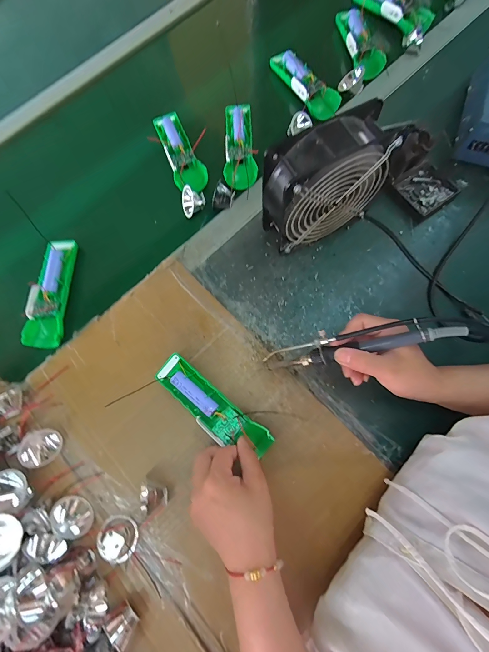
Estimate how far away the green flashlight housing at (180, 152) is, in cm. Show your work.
Opposite edges: (169, 113), (197, 192)
Real size ≈ 14.1 cm
Size in the image = √((197 − 169)² + (192 − 113)²) = 84 px
Focal length ≈ 300 px
Distance = focal length × real size ÷ size in the image = 300 × 14.1 ÷ 84 = 50.4 cm
